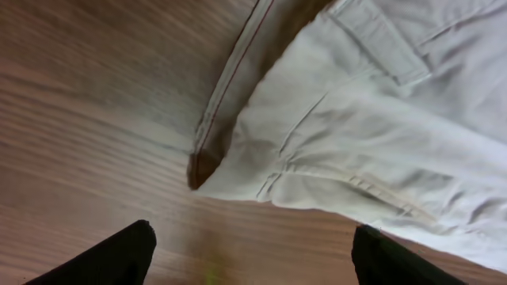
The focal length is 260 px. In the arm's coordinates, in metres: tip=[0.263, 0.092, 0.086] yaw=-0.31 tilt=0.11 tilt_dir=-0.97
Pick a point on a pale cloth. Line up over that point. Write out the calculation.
Pale cloth: at (368, 141)
Where the gripper would land: (241, 121)
Error right in the image ≈ 0.097 m
Error up in the image ≈ -0.019 m
Image right, in the arm's axes = (cos(yaw), sin(yaw)) = (cos(-0.31), sin(-0.31)) = (0.952, -0.305)
Image up, in the arm's axes = (-sin(yaw), cos(yaw)) = (0.305, 0.952)
Move = error right * image right + error up * image up = 0.097 * (0.952, -0.305) + (-0.019) * (0.305, 0.952) = (0.087, -0.048) m
Target = tip + move = (0.263, 0.092) + (0.087, -0.048) = (0.350, 0.044) m
Length of the move = sqrt(0.087^2 + (-0.048)^2) = 0.099 m
Lined up already (within 0.02 m)? 0.099 >= 0.02, so no
